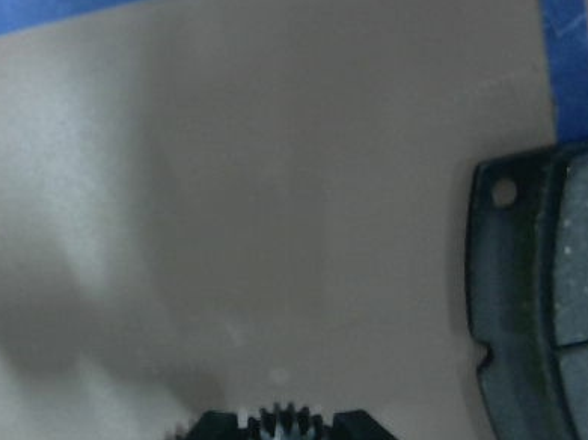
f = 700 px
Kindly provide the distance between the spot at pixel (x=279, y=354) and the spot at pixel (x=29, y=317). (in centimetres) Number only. 5.8
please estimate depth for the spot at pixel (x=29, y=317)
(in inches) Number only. 6.1
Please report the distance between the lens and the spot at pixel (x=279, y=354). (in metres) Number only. 0.166
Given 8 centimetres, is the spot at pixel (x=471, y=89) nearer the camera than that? Nope
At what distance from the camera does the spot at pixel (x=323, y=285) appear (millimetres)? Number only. 163
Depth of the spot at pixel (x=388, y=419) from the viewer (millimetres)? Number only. 175
